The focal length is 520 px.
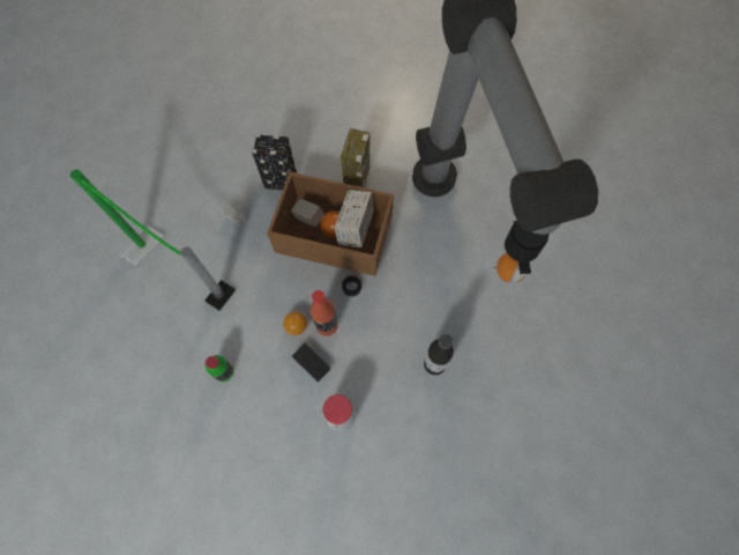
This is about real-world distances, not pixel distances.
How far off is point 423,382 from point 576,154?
2.839 ft

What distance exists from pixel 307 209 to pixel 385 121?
44.2 cm

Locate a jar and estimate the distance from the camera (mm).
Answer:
(338, 413), 1196 mm

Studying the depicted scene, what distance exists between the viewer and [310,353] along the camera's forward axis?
136.0 centimetres

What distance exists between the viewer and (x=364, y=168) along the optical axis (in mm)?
1504

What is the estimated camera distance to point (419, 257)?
1.496 meters

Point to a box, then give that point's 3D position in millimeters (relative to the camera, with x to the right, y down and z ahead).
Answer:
(355, 219), at (-38, -153, 1376)

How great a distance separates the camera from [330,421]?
1.189 metres

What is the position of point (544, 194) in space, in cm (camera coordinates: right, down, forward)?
(28.3, -13.4, 84.7)

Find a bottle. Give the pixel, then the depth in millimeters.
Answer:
[323, 313], 1264 millimeters

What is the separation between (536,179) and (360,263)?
644 mm

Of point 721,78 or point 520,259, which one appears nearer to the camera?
point 520,259

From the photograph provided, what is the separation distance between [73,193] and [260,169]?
0.598m

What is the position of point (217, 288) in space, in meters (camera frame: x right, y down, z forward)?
(-0.402, 0.029, 1.386)

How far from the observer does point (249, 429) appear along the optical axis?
1320mm

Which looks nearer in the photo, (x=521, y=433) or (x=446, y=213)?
(x=521, y=433)

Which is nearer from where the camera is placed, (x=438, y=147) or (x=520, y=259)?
(x=520, y=259)

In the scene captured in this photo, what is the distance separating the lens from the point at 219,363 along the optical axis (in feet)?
4.214

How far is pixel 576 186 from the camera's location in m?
0.853

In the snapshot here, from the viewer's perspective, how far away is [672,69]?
5.729ft
